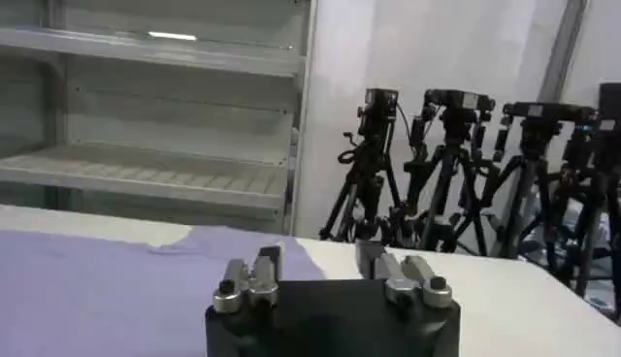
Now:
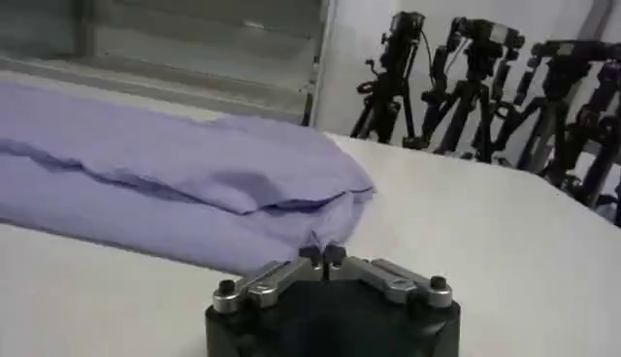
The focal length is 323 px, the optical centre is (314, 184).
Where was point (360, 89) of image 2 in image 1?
[340, 159]
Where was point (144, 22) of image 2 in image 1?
[117, 108]
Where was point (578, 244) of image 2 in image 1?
out of view
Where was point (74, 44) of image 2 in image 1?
[43, 133]
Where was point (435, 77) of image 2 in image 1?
[414, 146]
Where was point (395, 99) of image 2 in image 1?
[377, 174]
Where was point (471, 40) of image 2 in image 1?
[444, 107]
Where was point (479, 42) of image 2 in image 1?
[453, 109]
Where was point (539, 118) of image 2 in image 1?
[521, 176]
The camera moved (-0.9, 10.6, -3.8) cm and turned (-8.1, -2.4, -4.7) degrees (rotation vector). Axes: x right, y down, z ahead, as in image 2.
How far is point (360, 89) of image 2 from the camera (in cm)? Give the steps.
Same point in image 1: (340, 159)
Lens distortion: small
Corrected for the turn = (340, 159) rotated by (8.1, 2.4, 4.7) degrees = (358, 115)
Disparity in y = 115 - 89 = 26 px
Pixels from centre = 115 - 184 = -69 px
Depth = (focal length × move down - pixels from centre × move ahead) / disparity = (323 × 10.6 - (-69) × (-3.8)) / 26 = (3423.8 - 262.2) / 26 = 3161.6 / 26 = 121.6 cm
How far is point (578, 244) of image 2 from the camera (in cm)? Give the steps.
Same point in image 1: out of view, so can't triangulate
Depth ≈ 34.5 cm
